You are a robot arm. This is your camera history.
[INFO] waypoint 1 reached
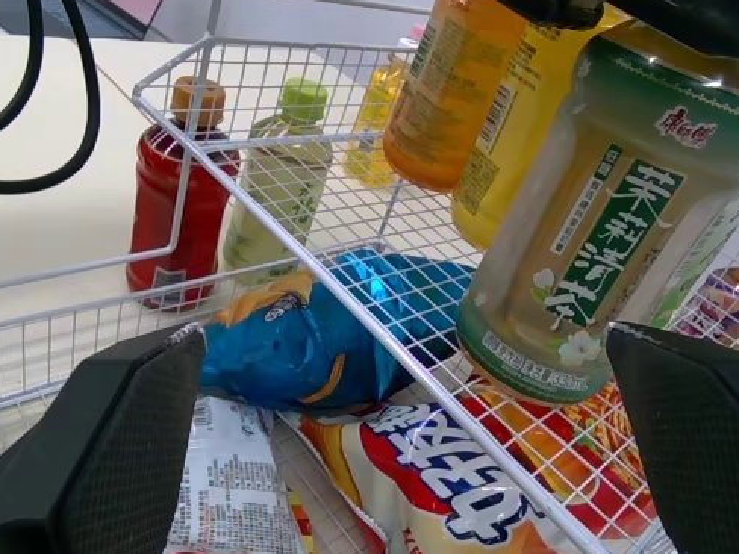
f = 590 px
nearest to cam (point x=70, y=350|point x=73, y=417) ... point x=73, y=417
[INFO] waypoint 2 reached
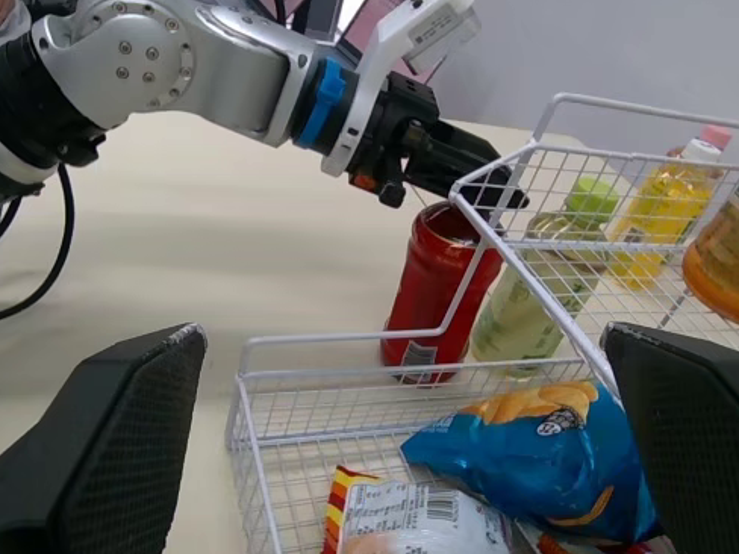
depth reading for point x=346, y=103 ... 301 millimeters
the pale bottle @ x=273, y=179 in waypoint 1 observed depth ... 391 millimeters
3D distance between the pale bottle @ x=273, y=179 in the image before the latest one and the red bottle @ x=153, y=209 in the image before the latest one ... 80 millimeters
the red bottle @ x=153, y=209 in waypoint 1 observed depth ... 351 millimeters
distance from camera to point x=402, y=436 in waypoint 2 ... 369 millimeters
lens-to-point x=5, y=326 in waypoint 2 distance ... 354 millimeters
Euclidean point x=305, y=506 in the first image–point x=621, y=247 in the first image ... 222 millimeters
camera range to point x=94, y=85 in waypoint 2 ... 273 millimeters
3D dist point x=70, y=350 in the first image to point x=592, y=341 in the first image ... 298 millimeters
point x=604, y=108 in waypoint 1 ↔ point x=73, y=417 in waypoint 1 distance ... 141 millimeters
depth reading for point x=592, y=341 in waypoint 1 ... 178 millimeters
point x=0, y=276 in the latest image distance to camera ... 383 millimeters
